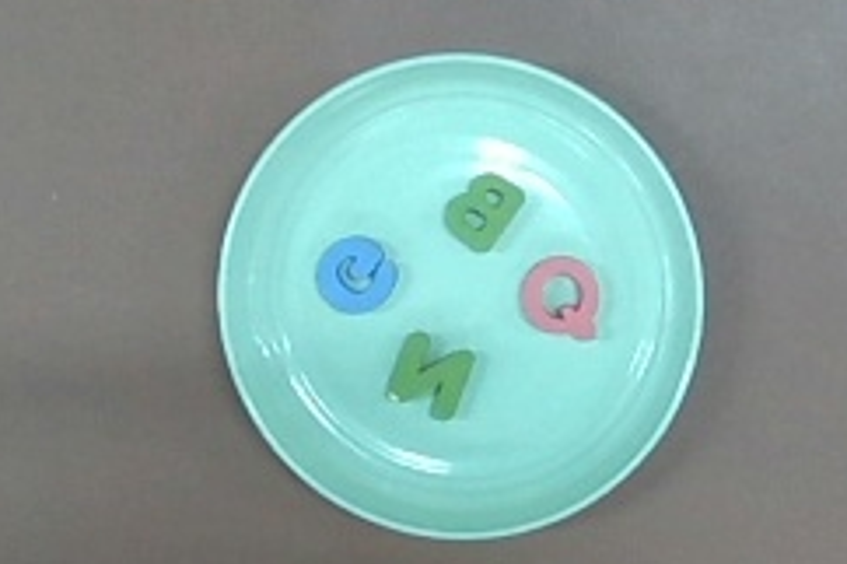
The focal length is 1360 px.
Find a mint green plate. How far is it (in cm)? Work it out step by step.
Pixel: (460, 285)
Edge pixels: (218, 296), (701, 296)
Size in pixels = 701 - 218 = 483 px
True size ≈ 19.8 cm
Depth = focal length · true size / size in pixels = 1360 · 19.8 / 483 = 55.8 cm
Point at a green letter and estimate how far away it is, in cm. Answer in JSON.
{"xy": [421, 373], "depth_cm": 57.8}
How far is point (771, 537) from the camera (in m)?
0.599
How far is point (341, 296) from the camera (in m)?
0.572
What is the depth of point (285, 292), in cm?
57.1
